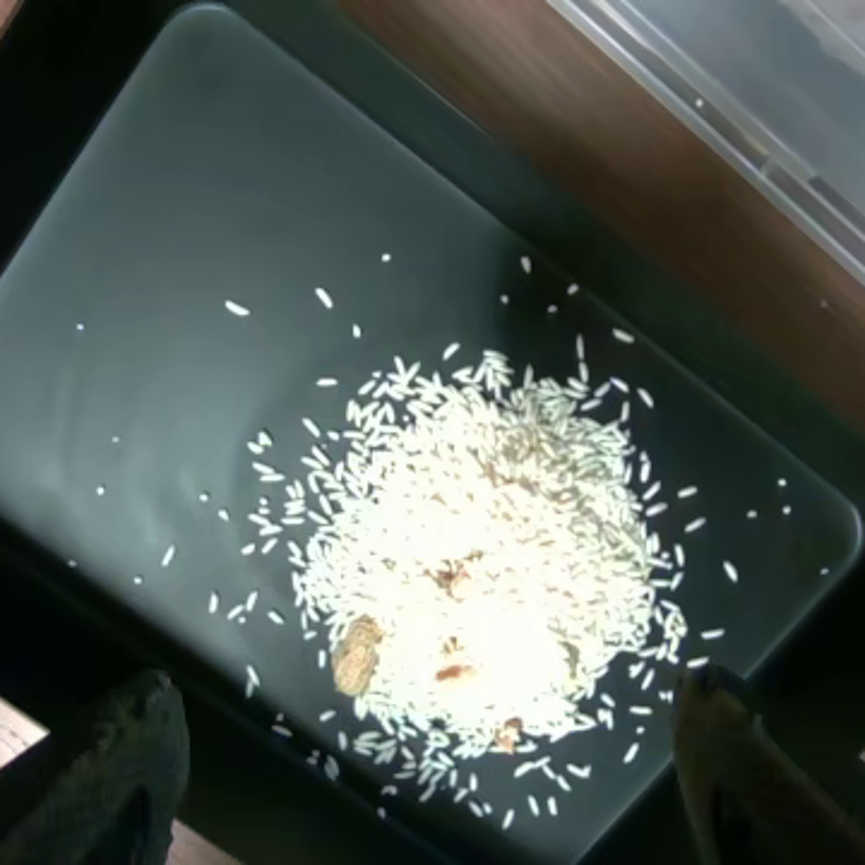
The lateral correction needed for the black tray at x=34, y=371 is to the left.
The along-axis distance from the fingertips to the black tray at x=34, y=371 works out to 139 mm.
